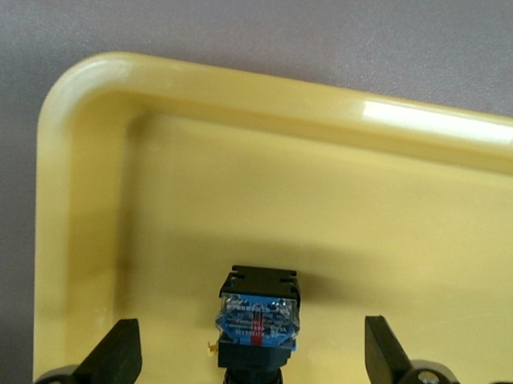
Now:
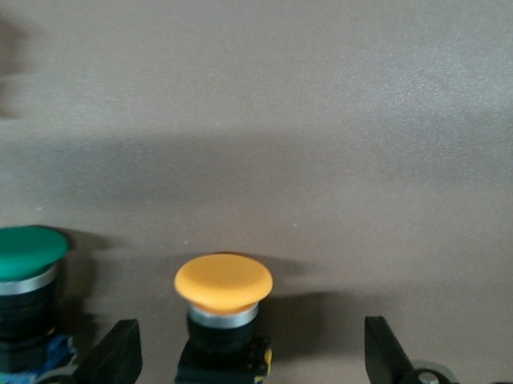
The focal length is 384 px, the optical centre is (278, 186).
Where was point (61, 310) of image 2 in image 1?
out of view
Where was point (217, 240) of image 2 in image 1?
out of view
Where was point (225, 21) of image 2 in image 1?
out of view
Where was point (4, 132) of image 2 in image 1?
out of view
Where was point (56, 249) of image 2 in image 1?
out of view
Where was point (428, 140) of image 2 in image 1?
out of view
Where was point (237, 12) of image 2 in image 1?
out of view
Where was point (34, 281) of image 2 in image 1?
out of view
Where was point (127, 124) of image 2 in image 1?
out of view
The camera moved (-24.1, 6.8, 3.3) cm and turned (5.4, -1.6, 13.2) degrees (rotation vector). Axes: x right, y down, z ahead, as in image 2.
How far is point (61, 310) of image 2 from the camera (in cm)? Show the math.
Same point in image 1: out of view, so can't triangulate
Estimated depth ≈ 18.1 cm
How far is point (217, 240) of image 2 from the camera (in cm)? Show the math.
Same point in image 1: out of view, so can't triangulate
Estimated depth ≈ 17.2 cm
